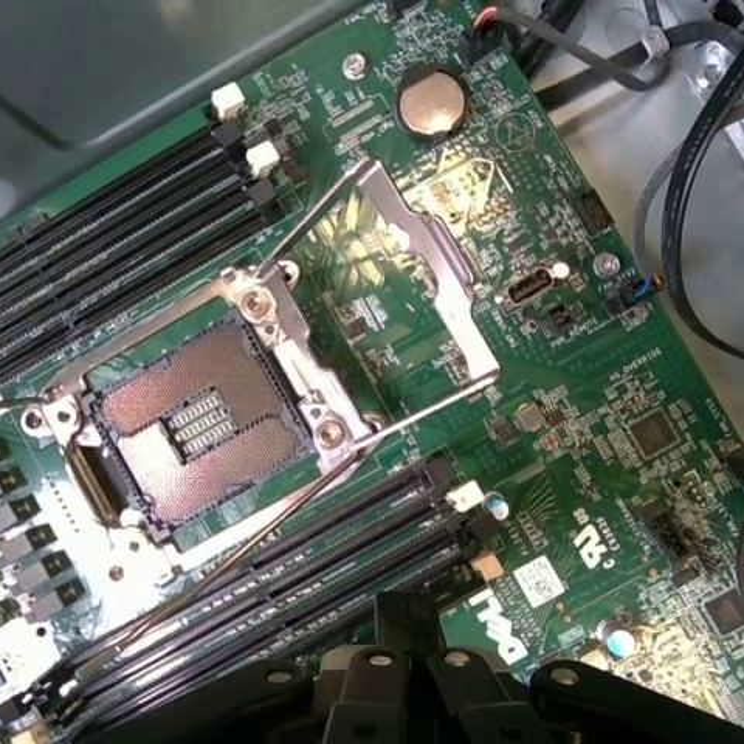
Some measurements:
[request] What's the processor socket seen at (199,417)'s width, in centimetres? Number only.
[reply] 6.0
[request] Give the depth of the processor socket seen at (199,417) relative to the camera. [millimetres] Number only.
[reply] 194
